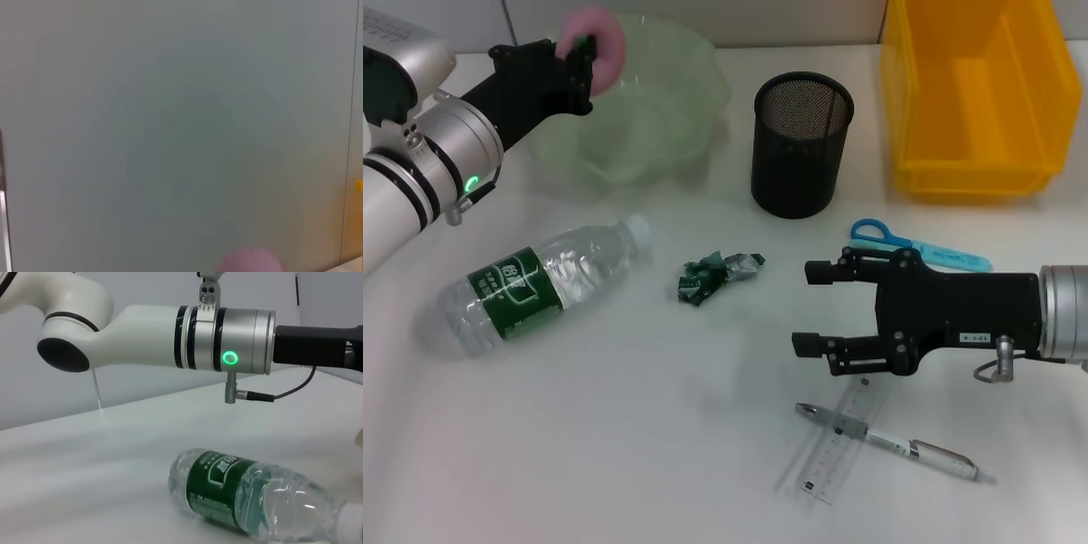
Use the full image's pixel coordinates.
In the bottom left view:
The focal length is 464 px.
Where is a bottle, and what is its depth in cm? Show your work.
Pixel: (260, 501)
Edge pixels: (259, 540), (282, 467)
Size in pixels = sqrt((282 - 259)^2 + (540 - 467)^2) = 77 px
Actual size: about 6.2 cm
Depth = focal length * actual size / size in pixels = 464 * 6.2 / 77 = 37.4 cm
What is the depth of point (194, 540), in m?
0.41
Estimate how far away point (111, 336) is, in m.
0.42
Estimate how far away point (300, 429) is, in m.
0.61
